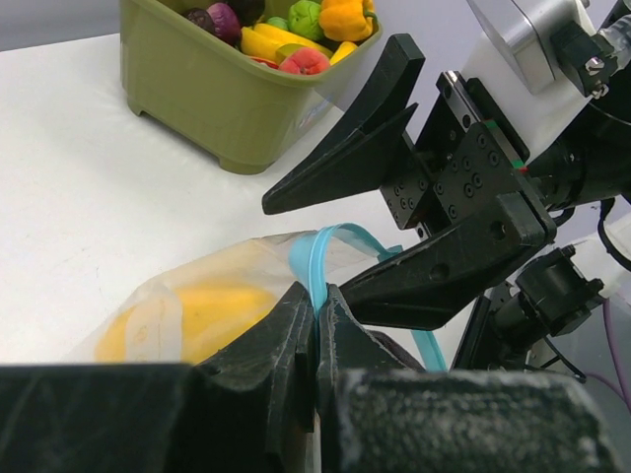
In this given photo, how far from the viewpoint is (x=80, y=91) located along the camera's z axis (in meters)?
0.579

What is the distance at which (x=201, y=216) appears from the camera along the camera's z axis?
0.516 metres

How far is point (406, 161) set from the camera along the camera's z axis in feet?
0.800

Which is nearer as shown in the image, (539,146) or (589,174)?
(539,146)

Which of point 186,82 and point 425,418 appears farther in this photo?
point 186,82

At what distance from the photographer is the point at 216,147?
562 mm

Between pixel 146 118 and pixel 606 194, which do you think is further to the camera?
pixel 146 118

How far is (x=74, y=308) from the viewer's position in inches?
15.28

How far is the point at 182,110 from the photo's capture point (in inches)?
21.38

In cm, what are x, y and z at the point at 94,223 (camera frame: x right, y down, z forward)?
(-23.1, -1.4, 45.5)

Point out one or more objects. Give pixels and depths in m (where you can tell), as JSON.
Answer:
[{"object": "olive-green tub", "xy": [205, 108], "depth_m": 0.524}, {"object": "teal zipper", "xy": [309, 266]}]

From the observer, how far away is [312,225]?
1.900 feet

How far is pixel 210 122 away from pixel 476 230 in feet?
1.418

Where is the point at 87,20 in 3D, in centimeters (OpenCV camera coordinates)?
(-36.4, -34.6, 69.8)

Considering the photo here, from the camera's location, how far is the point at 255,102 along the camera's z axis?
494mm

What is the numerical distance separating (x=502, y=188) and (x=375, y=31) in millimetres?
608

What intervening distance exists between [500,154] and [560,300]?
368 mm

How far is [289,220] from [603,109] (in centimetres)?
41.0
